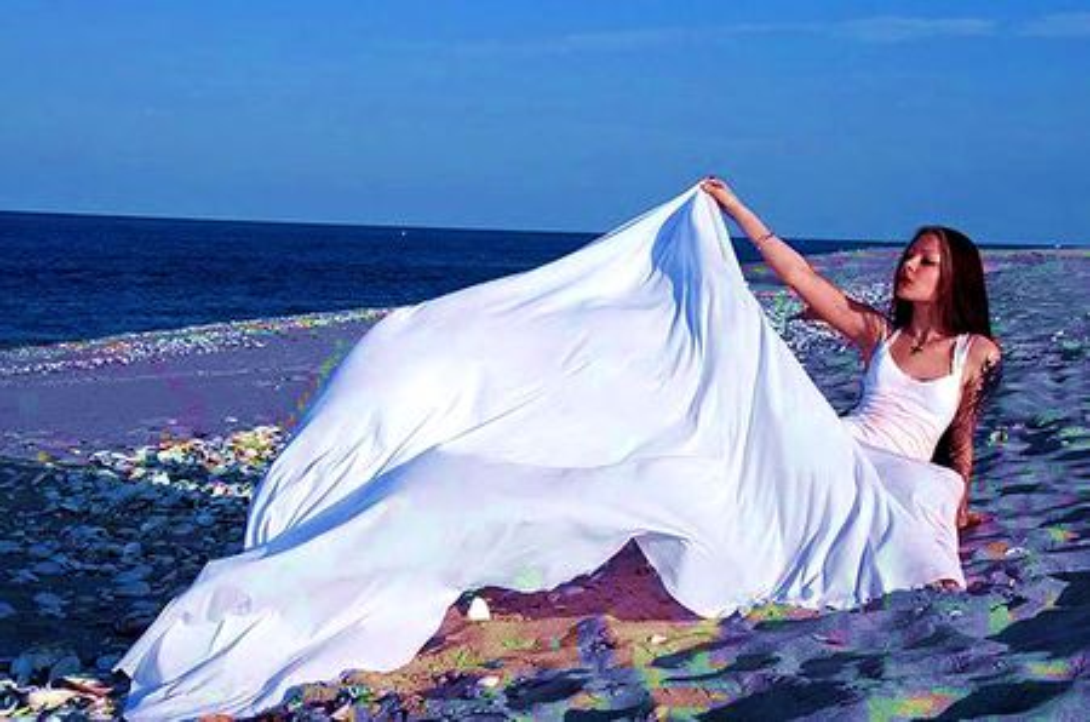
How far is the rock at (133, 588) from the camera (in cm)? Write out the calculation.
Edges: (115, 591), (151, 587)
Physical size ≈ 17.9 cm
Size in pixels = √((151 - 115)² + (591 - 587)²) = 36 px
Focal length ≈ 1460 px
Depth = focal length × physical size / size in pixels = 1460 × 17.9 / 36 = 725.9 cm
